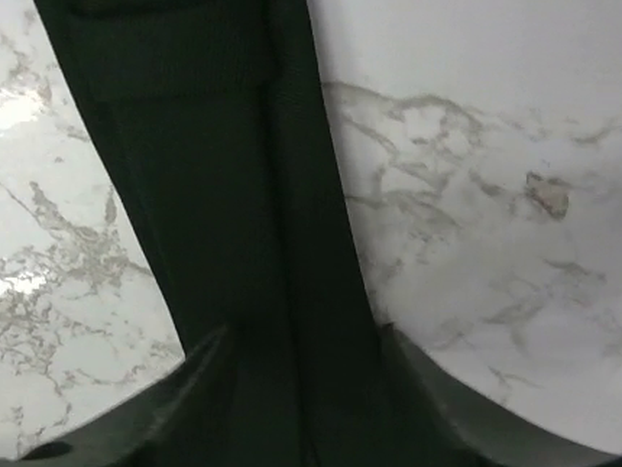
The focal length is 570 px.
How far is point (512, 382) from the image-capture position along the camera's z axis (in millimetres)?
152

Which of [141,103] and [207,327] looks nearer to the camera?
[141,103]

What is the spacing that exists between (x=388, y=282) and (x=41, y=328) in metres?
0.107

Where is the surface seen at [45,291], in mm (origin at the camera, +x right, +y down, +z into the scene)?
(-76, 17, 161)

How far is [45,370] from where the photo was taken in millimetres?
183

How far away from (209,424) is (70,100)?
0.076 meters

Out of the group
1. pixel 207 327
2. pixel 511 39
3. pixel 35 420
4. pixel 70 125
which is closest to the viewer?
pixel 511 39

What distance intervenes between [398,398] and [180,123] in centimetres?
7.5

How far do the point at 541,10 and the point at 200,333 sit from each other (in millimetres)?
108

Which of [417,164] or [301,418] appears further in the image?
[301,418]

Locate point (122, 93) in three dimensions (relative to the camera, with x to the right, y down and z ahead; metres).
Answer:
(-0.038, -0.028, 0.116)

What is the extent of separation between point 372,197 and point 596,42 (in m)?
0.052

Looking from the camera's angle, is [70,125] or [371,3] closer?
[371,3]

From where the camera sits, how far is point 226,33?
10.6 cm

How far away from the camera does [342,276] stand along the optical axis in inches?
5.36

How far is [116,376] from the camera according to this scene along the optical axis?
17.8 cm

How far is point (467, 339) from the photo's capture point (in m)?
0.145

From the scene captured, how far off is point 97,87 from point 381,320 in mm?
86

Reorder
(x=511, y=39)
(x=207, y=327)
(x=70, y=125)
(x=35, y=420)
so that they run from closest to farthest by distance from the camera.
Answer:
(x=511, y=39) → (x=70, y=125) → (x=207, y=327) → (x=35, y=420)

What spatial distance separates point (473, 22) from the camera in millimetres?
103

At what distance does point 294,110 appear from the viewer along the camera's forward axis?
116mm

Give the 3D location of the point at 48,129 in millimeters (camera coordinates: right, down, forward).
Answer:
(-60, -24, 130)

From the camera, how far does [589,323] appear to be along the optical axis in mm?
136
